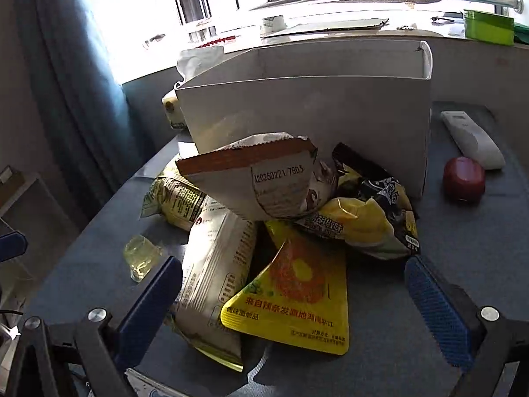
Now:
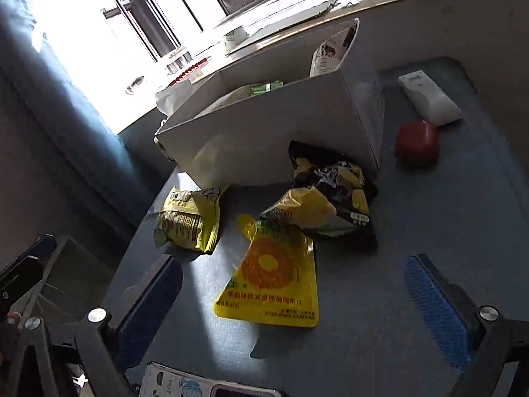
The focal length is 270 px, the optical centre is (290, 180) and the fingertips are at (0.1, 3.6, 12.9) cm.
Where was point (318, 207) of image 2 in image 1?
[376, 224]
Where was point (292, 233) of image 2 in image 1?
[329, 245]
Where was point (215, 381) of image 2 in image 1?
out of view
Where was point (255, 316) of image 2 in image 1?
[279, 334]
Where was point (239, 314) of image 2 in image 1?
[259, 328]
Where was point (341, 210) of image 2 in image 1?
[397, 231]
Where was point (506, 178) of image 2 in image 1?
out of view
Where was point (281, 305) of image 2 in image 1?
[311, 325]
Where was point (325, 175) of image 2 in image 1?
[383, 188]
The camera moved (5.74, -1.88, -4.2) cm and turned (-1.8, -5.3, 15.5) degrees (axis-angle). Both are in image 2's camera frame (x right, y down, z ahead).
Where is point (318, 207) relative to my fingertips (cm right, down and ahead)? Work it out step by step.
Same point in image 1: (376, 224)
Lens distortion: small
With the camera's turn undone = (376, 224) rotated by (1.8, 5.3, -15.5) degrees = (412, 188)
Parallax in x = 412 − 318 = 94 px
Pixels from centre = 412 − 290 = 122 px
Depth = (focal length × move right − pixels from centre × move ahead) / parallax = (270 × 5.74 − 122 × (-4.2)) / 94 = (1549.8 − (-512.4)) / 94 = 2062.2 / 94 = 21.9 cm
Right of the camera = (x − centre x) × depth / focal length = (318 − 290) × 21.9 / 270 = 2.3 cm
Down from the camera = (y − centre y) × depth / focal length = (207 − 180) × 21.9 / 270 = 2.2 cm
From the fingertips = (right, down, depth) − fingertips = (2.3, 2.2, 21.9) − (0.1, 3.6, 12.9) = (2.2, -1.4, 9.0) cm
Would closing now pinch that exact spot? no
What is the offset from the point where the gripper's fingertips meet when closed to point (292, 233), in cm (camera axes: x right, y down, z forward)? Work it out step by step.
Same point in image 1: (329, 245)
Lens distortion: small
With the camera's turn undone = (329, 245) rotated by (1.8, 5.3, -15.5) degrees = (369, 221)
Parallax in x = 369 − 292 = 77 px
Pixels from centre = 369 − 290 = 79 px
Depth = (focal length × move right − pixels from centre × move ahead) / parallax = (270 × 5.74 − 79 × (-4.2)) / 77 = (1549.8 − (-331.8)) / 77 = 1881.6 / 77 = 24.4 cm
Right of the camera = (x − centre x) × depth / focal length = (292 − 290) × 24.4 / 270 = 0.2 cm
Down from the camera = (y − centre y) × depth / focal length = (233 − 180) × 24.4 / 270 = 4.8 cm
From the fingertips = (right, down, depth) − fingertips = (0.2, 4.8, 24.4) − (0.1, 3.6, 12.9) = (0.1, 1.2, 11.5) cm
Would closing now pinch that exact spot? no
